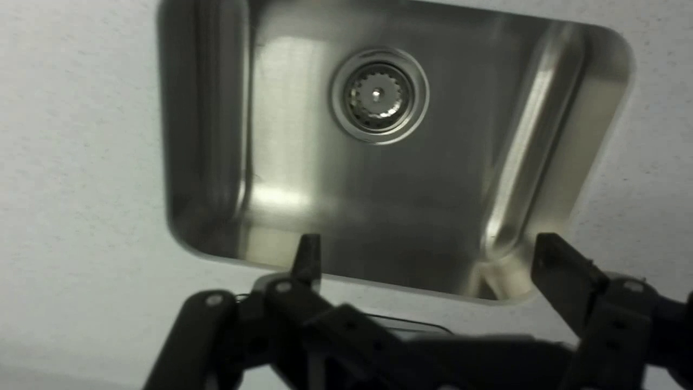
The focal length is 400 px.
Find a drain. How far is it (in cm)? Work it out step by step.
Position in the image: (379, 84)
Edge pixels: (332, 96), (427, 96)
Size in pixels = 427 - 332 = 95 px
Actual size ~ 11.7 cm
Depth = focal length * actual size / size in pixels = 400 * 11.7 / 95 = 49.3 cm
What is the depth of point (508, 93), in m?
0.46
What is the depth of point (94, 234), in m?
0.41
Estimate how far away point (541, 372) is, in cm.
8.5
